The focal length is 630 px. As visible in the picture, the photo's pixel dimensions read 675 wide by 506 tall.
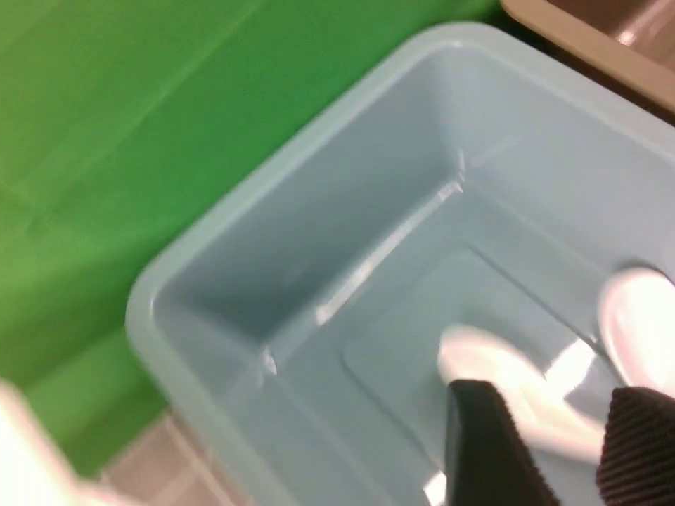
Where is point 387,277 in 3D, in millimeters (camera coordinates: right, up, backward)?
(29, -14, -363)

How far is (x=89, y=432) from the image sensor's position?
339mm

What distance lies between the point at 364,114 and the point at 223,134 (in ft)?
0.23

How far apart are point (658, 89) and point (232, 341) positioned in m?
0.23

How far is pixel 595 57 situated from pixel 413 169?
0.354 ft

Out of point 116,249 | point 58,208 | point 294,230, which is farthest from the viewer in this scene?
point 294,230

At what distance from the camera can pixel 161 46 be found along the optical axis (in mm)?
237

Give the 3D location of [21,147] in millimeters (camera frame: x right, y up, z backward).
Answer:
(-113, 38, -226)

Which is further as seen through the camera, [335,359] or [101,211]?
[335,359]

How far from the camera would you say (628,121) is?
0.27m

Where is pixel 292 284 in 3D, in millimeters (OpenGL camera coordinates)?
(-25, -18, -353)

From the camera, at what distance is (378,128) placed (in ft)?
1.05

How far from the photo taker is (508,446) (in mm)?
92

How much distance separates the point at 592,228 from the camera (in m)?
0.33

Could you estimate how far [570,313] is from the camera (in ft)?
1.08

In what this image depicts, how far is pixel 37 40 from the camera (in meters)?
0.21

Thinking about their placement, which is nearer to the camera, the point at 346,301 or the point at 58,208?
the point at 58,208

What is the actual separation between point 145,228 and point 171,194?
2.0 cm

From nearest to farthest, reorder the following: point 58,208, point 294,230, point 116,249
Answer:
point 58,208 < point 116,249 < point 294,230

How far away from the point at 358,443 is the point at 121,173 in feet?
0.58

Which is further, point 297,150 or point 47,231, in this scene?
point 297,150

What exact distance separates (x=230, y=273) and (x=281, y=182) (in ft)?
0.18

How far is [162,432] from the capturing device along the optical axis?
0.35 metres
